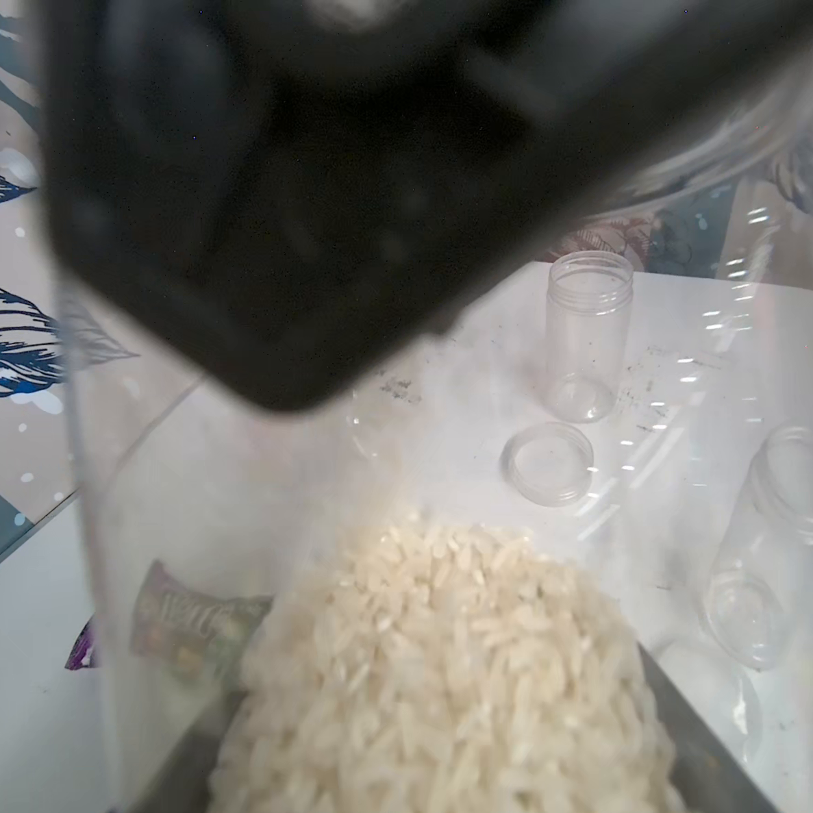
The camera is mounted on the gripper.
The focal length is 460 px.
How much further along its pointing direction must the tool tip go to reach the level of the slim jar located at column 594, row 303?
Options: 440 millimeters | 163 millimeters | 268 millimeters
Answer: 268 millimeters
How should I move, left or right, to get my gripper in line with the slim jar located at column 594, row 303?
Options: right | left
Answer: right
